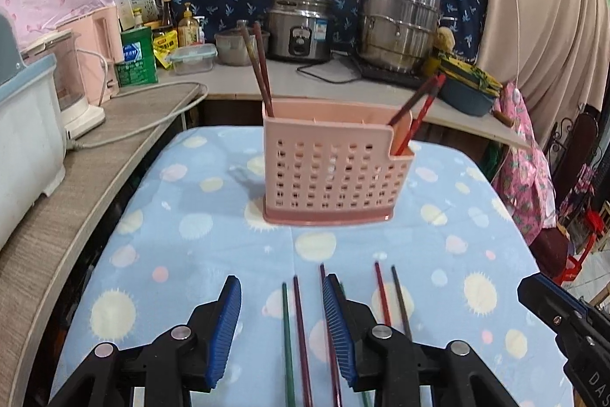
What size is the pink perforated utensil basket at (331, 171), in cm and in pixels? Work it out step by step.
True size ≈ 15.9 cm
Edges: (338, 101), (338, 224)
Apparent size = 224 - 101 = 123 px
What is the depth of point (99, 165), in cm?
33.6
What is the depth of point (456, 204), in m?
0.39
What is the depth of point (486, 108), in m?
0.64
